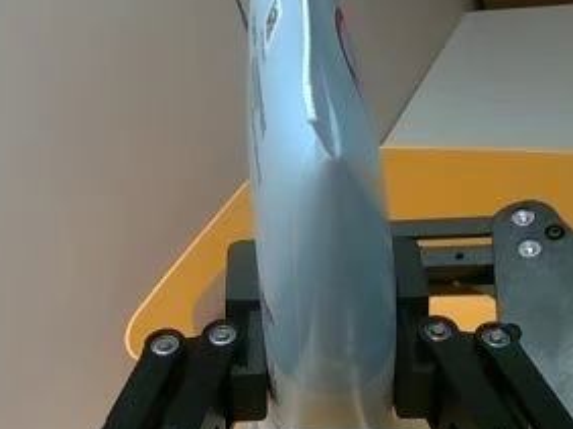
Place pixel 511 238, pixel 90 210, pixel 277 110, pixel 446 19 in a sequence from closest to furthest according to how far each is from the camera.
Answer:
pixel 277 110, pixel 511 238, pixel 90 210, pixel 446 19

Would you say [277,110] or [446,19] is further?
[446,19]

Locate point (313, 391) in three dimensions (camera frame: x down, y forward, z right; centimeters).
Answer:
(3.4, 16.3, 0.5)

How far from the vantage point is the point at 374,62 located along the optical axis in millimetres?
738

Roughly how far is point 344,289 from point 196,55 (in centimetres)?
39.3

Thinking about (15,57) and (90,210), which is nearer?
(15,57)

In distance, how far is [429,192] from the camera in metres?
0.53

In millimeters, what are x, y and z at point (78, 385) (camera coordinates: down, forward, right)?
(92, 450, -113)

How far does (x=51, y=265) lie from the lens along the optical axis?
426 mm

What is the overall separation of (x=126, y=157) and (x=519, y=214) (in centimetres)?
29.4

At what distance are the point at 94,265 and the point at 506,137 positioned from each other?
0.41 m

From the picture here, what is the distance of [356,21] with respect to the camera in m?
0.70

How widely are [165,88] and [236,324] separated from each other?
34.4 cm

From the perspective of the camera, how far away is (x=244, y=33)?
56.2 centimetres

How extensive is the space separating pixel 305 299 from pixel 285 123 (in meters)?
0.03

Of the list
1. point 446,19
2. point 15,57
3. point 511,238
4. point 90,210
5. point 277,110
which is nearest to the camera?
point 277,110

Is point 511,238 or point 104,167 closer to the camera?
point 511,238

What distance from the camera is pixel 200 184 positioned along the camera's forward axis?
0.53 m

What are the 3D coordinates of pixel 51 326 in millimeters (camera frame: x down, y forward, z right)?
(58, 430, -123)

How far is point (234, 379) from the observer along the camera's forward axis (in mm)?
165

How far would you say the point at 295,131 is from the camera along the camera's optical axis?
0.442 feet

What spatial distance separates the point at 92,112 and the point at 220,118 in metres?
0.12

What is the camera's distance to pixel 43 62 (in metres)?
0.41
